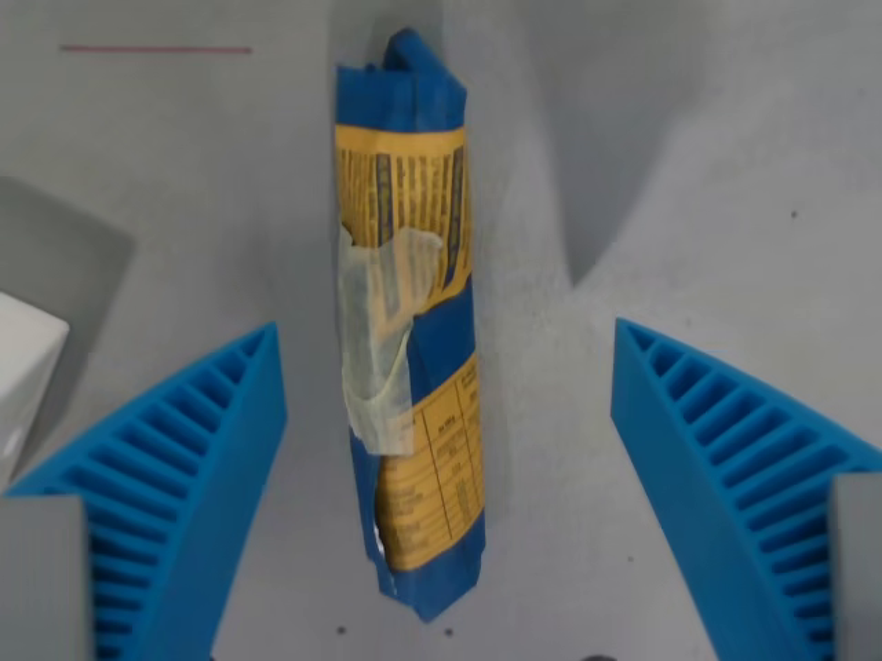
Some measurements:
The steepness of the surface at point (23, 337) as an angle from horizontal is 89 deg.
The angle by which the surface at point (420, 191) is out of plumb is 76 deg.
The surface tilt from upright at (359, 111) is 40 deg.
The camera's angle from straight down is 26 deg.
